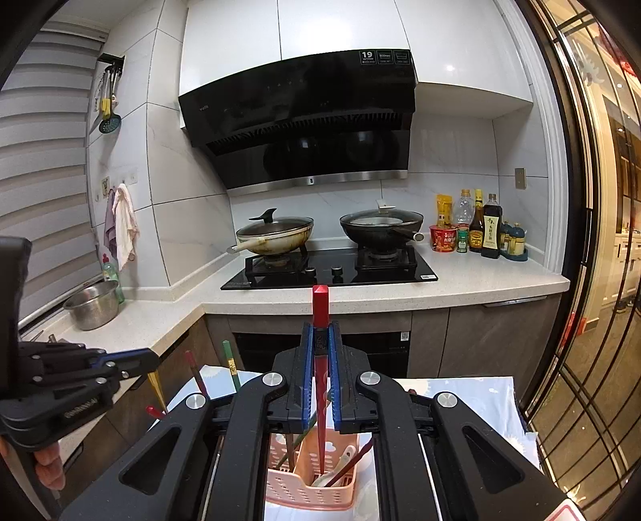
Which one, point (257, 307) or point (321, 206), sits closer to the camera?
point (257, 307)

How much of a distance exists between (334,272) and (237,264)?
0.546 meters

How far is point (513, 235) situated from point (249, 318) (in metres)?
1.076

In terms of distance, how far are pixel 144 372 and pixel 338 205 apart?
1.126 meters

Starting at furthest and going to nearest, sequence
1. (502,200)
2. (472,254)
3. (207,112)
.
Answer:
1. (502,200)
2. (472,254)
3. (207,112)

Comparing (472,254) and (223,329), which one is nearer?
(223,329)

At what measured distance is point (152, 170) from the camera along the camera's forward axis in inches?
26.45

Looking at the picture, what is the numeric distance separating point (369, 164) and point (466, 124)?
23.10 inches

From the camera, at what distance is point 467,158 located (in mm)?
1004

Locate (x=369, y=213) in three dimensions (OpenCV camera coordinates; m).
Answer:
(0.180, -0.209, 0.906)

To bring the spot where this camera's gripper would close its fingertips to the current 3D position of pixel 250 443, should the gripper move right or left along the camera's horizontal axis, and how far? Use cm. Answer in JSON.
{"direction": "left", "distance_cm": 1.9}

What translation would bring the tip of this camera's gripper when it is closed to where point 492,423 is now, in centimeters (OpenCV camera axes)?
(29.3, 22.8, 16.1)

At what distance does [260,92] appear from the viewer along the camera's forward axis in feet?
2.302

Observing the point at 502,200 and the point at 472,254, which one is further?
the point at 502,200

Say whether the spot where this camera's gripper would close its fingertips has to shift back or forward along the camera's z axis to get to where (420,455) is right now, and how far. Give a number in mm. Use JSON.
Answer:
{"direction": "back", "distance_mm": 86}

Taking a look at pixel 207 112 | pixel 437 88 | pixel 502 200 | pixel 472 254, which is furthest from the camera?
pixel 502 200

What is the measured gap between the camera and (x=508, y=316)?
0.642 metres

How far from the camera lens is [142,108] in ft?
1.874

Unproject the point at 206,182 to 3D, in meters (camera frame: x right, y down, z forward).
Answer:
(-0.535, -0.405, 1.014)

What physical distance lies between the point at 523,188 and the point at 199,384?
127.6 centimetres

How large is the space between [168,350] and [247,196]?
88.4cm

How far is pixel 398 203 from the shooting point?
1135 mm

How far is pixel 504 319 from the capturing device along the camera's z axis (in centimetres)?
64.7

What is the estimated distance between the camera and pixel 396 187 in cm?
111.2

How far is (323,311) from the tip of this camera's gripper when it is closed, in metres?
0.023

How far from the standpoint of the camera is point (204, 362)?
0.753 meters

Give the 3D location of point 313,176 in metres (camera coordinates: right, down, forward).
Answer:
(-0.039, -0.425, 1.089)
